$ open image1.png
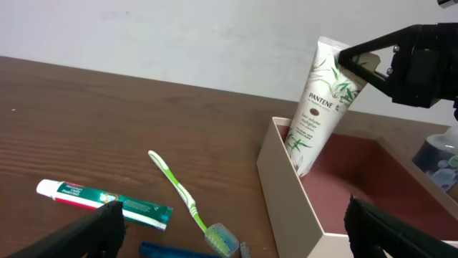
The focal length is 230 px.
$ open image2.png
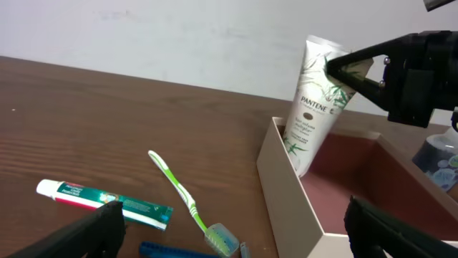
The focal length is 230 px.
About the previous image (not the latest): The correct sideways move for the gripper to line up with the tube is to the left.
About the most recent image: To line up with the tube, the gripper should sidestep left.
